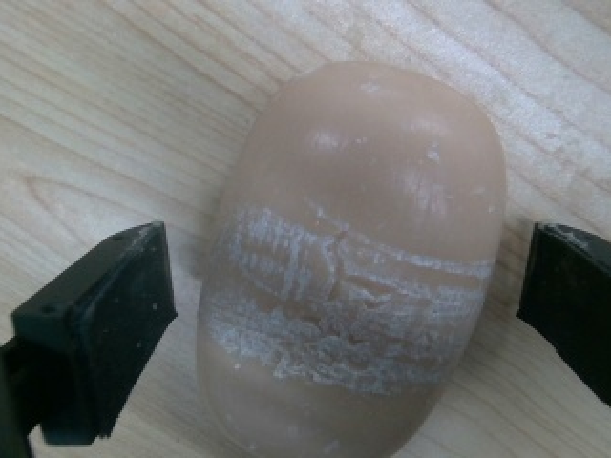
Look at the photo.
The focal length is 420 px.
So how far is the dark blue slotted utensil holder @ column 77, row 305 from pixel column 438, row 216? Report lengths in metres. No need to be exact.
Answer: Not in this picture.
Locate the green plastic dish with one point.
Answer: No green plastic dish in this image.
Distance from pixel column 518, row 344 to pixel column 417, row 294? Report lengths in metres. No need to be exact.
Answer: 0.05 m.
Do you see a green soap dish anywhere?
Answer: No.
